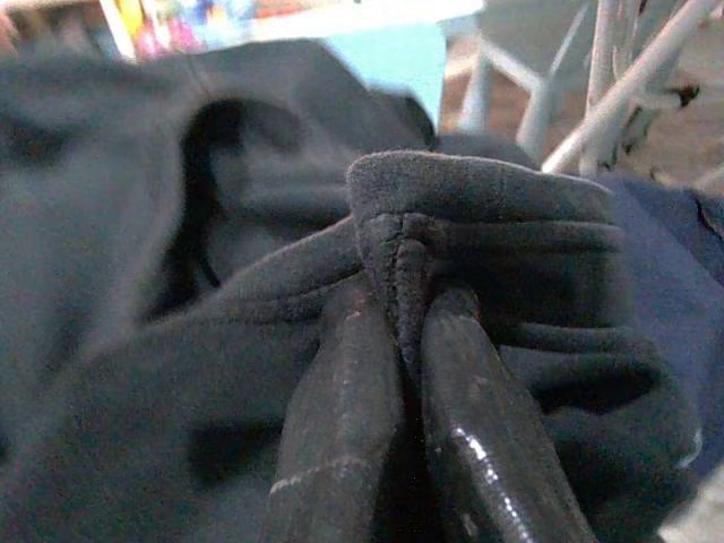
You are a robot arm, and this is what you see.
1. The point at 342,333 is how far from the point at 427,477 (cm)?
approx 2.3 centimetres
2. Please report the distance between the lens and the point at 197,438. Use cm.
Approximately 8.9 centimetres.
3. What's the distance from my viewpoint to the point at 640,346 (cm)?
Approximately 9.9 centimetres.
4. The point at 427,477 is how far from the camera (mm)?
Maybe 60 millimetres.
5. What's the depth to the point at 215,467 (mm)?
90 millimetres, roughly.
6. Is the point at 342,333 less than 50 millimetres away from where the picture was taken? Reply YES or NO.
NO
